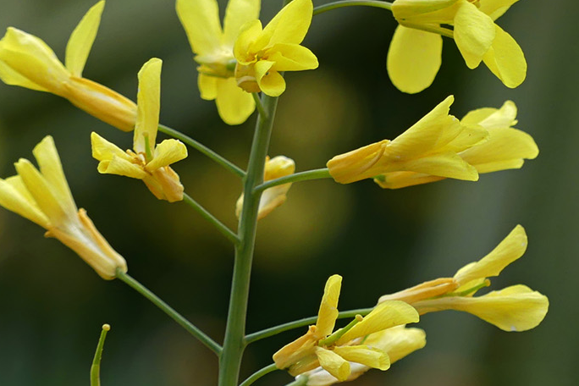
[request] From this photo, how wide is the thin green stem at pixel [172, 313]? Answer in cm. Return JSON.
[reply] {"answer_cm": 0.1}
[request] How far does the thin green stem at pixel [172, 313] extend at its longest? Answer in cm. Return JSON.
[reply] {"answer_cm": 1.4}
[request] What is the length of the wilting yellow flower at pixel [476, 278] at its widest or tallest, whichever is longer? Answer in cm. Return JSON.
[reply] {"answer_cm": 1.9}
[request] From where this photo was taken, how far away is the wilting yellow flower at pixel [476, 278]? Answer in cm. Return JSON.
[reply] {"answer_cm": 20.1}
